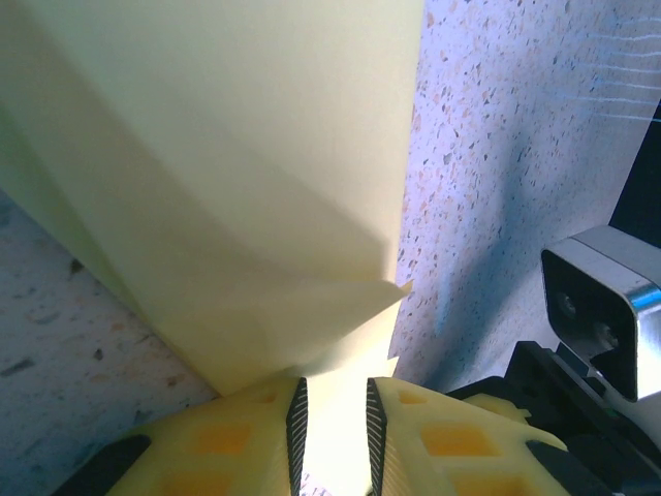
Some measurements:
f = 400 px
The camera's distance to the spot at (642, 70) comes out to 29 centimeters.
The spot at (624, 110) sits 29 centimeters from the camera.
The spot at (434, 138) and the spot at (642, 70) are 29 centimeters apart.
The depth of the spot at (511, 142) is 15 centimeters.
